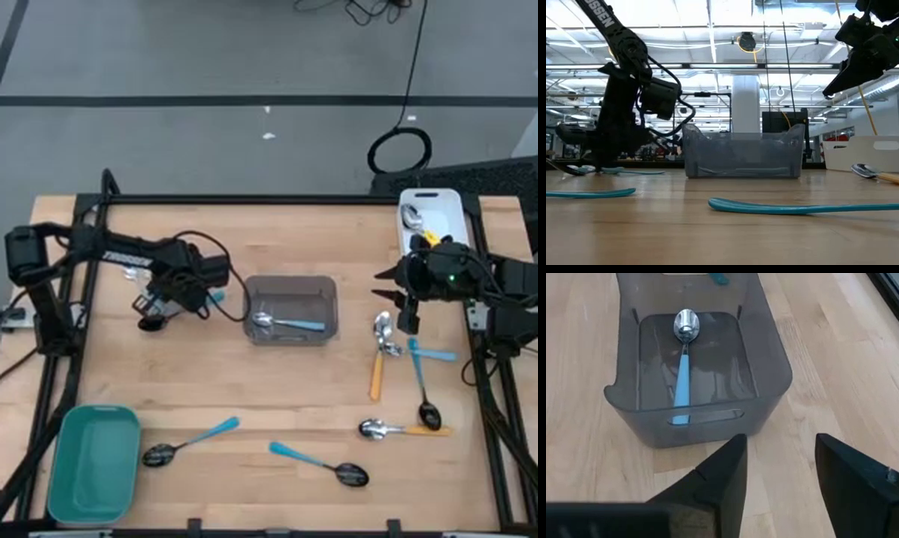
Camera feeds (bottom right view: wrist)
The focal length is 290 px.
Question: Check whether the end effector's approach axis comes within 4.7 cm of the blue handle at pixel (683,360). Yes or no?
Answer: no

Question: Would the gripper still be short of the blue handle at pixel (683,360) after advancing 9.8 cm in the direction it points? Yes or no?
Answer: yes

